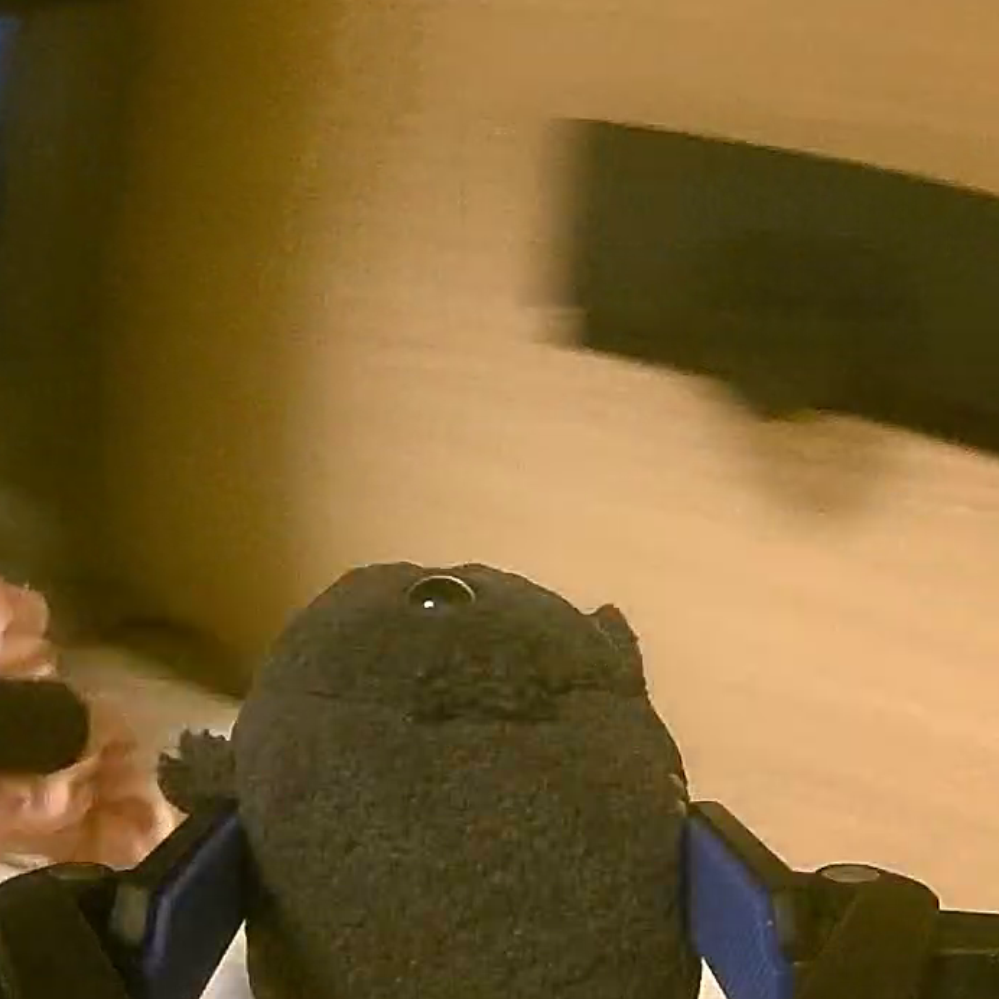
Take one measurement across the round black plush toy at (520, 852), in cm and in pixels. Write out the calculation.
True span ≈ 4.6 cm
Edge pixels: (253, 887), (681, 832)
Span in the image = √((681 − 253)² + (887 − 832)²) = 432 px
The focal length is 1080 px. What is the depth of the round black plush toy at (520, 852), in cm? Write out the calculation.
Depth = focal length × true span ÷ span in the image = 1080 × 4.6 ÷ 432 = 11.5 cm
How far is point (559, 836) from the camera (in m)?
0.109
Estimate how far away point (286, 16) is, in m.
0.390
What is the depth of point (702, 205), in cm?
33.0
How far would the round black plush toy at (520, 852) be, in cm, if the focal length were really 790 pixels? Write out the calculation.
Depth = focal length × true span ÷ span in the image = 790 × 4.6 ÷ 432 = 8.4 cm
